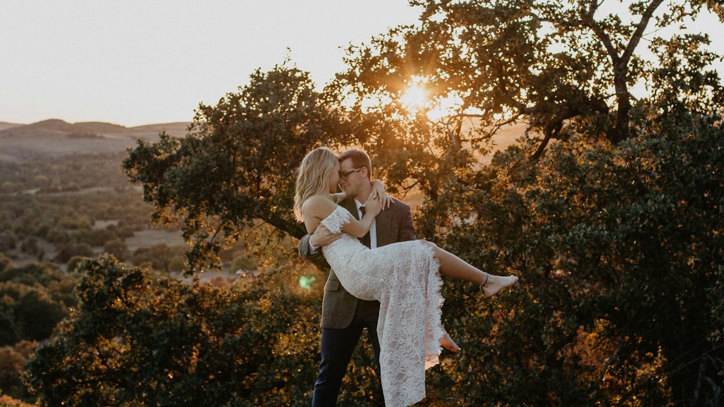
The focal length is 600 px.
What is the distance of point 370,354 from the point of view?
9.98 m

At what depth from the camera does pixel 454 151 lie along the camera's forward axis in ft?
31.0

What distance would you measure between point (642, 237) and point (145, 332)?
32.2ft

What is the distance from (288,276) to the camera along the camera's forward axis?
13.9 m

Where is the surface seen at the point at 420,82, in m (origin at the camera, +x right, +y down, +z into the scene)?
(1.03, -2.13, 10.52)

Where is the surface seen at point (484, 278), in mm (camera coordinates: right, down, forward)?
(898, 550, 4375)

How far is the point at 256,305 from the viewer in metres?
12.6

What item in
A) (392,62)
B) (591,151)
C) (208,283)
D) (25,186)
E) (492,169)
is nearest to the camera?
(591,151)

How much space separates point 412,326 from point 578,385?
194 inches

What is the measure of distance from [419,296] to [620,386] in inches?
216

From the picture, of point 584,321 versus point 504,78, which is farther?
point 504,78

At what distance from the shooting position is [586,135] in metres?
9.31

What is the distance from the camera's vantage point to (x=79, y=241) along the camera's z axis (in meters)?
52.4

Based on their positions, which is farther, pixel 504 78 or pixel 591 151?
pixel 504 78

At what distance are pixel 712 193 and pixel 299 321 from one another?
7.91 meters

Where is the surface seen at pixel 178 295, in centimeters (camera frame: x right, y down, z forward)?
(-402, 202, 1316)

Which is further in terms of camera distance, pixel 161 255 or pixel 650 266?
pixel 161 255

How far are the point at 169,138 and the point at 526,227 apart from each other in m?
7.24

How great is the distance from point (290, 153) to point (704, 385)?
7287mm

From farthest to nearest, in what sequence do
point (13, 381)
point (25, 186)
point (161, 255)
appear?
point (25, 186)
point (161, 255)
point (13, 381)

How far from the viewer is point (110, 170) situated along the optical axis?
260ft

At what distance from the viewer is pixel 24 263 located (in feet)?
156

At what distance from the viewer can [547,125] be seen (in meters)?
10.1
